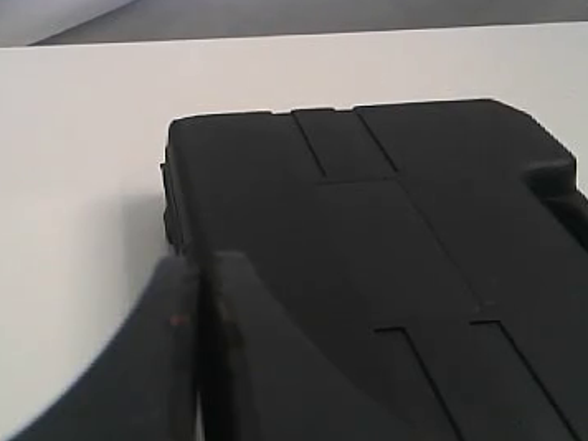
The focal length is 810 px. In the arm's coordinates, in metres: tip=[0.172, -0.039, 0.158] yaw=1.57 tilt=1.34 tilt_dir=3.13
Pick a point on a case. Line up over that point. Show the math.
Case: at (445, 268)
Going straight down, the gripper lands: below the image
Gap right in the image ≈ 0.107 m
Gap up in the image ≈ 0.166 m
Image right, in the arm's axes = (cos(yaw), sin(yaw)) = (cos(1.57), sin(1.57)) = (0.001, 1.000)
Image up, in the arm's axes = (-sin(yaw), cos(yaw)) = (-1.000, 0.001)
Move = gap right × image right + gap up × image up = 0.107 × (0.001, 1.000) + 0.166 × (-1.000, 0.001) = (-0.166, 0.107) m
Target = tip + move = (0.172, -0.039) + (-0.166, 0.107) = (0.006, 0.068) m
Distance to move = √((-0.166)² + 0.107²) = 0.197 m
Already lined up (within 0.02 m)? 0.197 ≥ 0.02, so no
